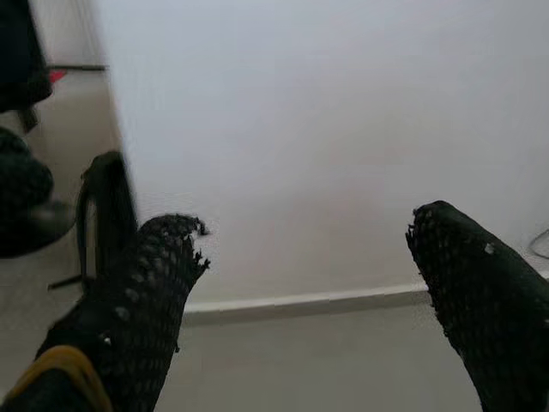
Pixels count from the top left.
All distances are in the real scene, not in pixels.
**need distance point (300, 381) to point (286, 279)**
25.2cm or so.

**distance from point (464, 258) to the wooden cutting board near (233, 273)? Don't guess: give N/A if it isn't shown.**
N/A

